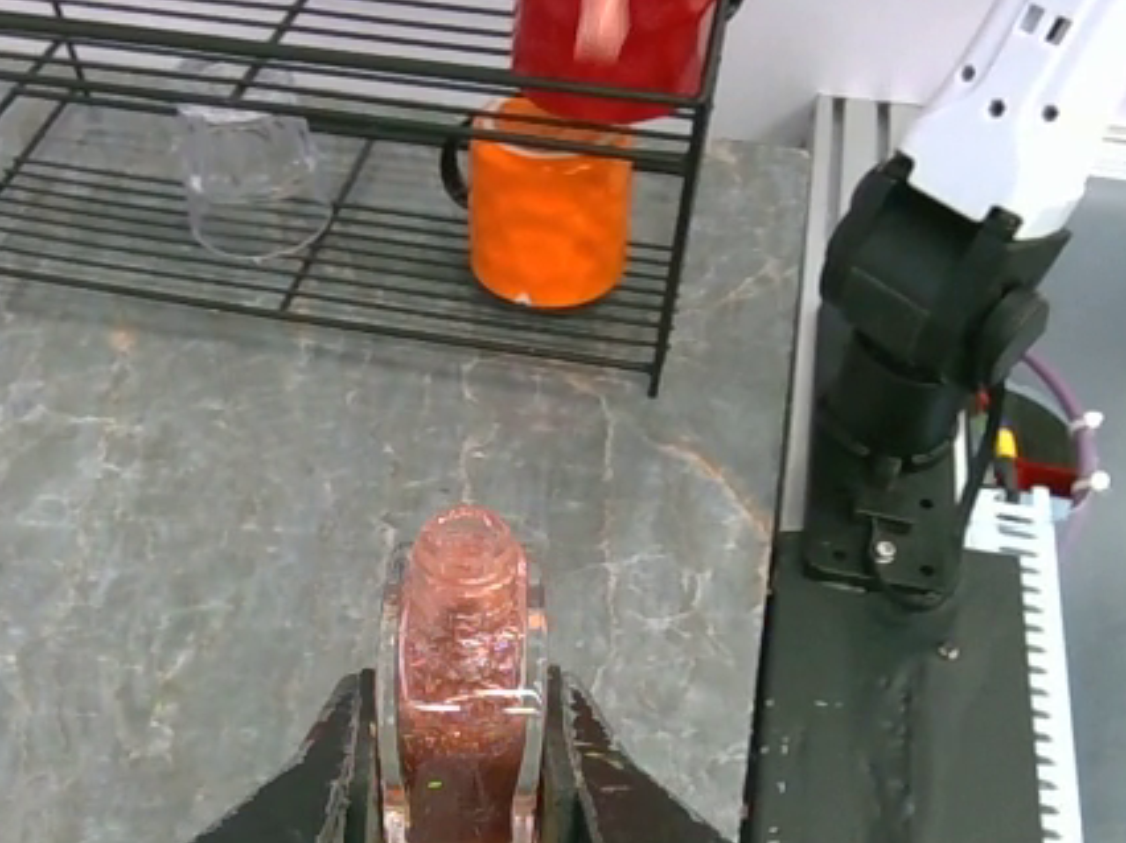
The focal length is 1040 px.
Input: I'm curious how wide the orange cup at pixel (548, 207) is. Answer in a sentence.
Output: The real width of the orange cup at pixel (548, 207) is roughly 3.5 inches.
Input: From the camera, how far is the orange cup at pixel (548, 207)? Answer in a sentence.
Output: The camera sees the orange cup at pixel (548, 207) at a depth of 20.7 inches.
